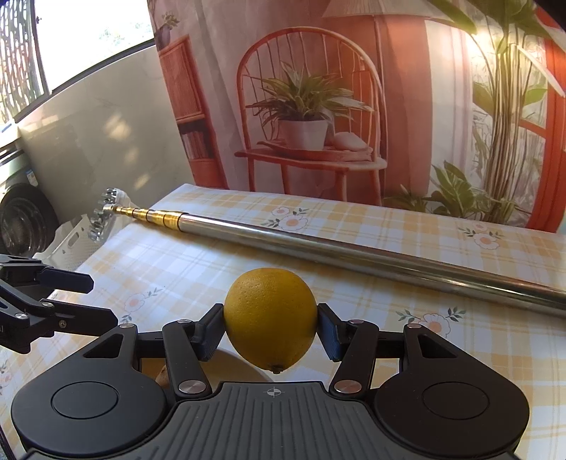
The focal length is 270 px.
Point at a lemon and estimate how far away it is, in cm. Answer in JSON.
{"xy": [271, 318], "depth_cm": 12.1}
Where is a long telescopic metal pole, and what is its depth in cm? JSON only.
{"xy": [354, 247], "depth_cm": 25.9}
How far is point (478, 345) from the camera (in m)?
0.165
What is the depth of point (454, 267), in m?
0.208
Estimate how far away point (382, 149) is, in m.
0.569
